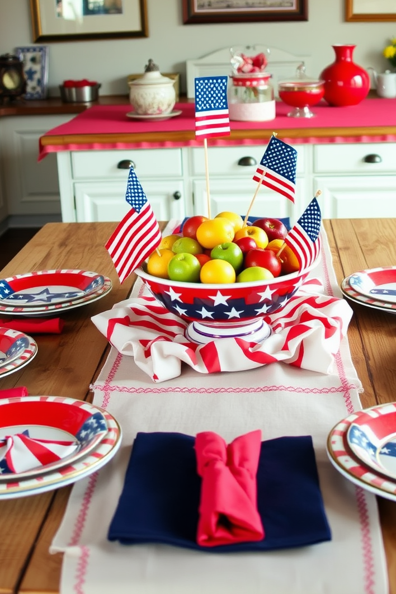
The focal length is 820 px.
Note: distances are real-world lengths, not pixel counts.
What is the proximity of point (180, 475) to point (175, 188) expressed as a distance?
248 centimetres

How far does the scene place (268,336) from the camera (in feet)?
4.68

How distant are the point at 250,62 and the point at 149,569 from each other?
298cm

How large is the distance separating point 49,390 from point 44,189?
397cm

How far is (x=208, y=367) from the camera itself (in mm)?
1326

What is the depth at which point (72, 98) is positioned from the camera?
4979 mm

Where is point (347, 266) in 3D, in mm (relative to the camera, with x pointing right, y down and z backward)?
(342, -70, -1876)

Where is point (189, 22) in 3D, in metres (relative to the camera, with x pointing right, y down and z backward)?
(-0.05, -1.73, -5.11)

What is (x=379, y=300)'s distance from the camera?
157 centimetres

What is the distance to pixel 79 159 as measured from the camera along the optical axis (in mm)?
3354

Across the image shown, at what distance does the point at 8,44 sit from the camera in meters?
5.28

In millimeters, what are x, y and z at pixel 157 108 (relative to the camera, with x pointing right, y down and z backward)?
(-177, -817, -3541)

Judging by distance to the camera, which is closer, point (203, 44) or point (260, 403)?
point (260, 403)

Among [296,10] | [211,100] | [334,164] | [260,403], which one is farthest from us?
[296,10]

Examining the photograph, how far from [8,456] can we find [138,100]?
272 cm

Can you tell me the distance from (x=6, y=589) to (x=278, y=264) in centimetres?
69

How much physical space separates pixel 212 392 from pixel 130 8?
14.3ft

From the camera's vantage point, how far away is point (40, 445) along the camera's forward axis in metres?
1.07

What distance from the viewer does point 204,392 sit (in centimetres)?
127

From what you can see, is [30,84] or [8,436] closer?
[8,436]

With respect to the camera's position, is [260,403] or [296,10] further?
[296,10]

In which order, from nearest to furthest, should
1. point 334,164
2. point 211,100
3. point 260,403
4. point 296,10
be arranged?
point 260,403 → point 211,100 → point 334,164 → point 296,10

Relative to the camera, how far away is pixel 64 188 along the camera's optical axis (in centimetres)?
340
